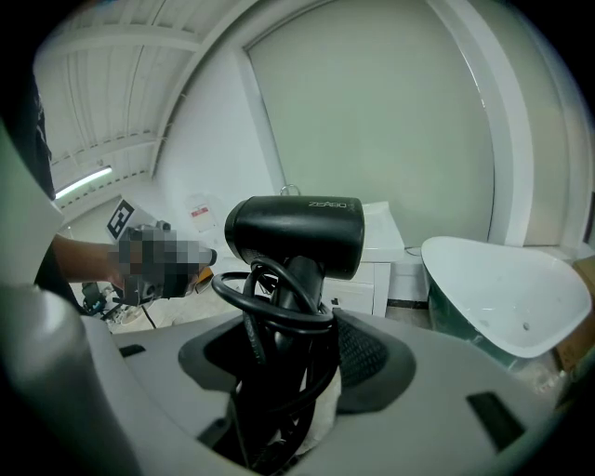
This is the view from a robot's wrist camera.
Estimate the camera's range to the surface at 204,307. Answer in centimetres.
Maybe 143.5 cm.
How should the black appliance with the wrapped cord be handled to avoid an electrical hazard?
Keep it away from water.
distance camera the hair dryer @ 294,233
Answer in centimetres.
About 10.8 cm from the camera.
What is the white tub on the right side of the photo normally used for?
Bathing
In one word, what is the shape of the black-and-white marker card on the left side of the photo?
Square
